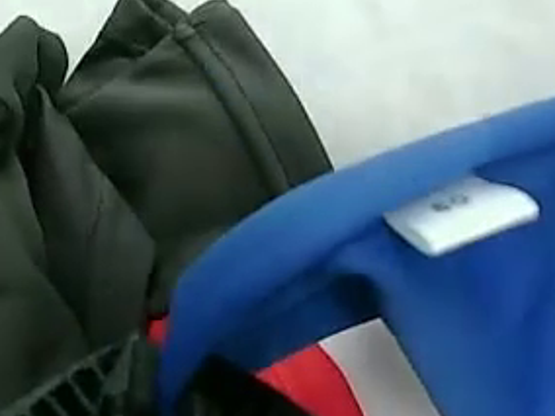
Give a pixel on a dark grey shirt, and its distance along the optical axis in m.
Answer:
(55,184), 0.243 m

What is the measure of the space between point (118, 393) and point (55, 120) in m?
0.15

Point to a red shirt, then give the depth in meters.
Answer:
[337, 407], 0.233 meters

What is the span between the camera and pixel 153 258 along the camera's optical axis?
239 millimetres

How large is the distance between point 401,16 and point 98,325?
0.392 ft

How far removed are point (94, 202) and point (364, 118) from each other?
0.261 feet

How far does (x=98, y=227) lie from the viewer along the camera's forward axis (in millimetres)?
238

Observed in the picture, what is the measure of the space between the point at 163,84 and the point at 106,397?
15.8cm

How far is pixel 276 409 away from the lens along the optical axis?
11.5 centimetres

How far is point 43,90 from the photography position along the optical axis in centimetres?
26.4

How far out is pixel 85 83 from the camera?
0.29m

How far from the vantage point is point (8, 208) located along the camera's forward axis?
0.23 metres

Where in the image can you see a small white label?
(462, 213)

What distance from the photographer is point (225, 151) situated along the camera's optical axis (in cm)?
25.0

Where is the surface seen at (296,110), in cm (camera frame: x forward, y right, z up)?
(25.0, 0.5, 2.7)

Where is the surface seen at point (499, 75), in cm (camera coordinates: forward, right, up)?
(23.7, 5.7, 3.4)

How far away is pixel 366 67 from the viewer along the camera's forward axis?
255 millimetres
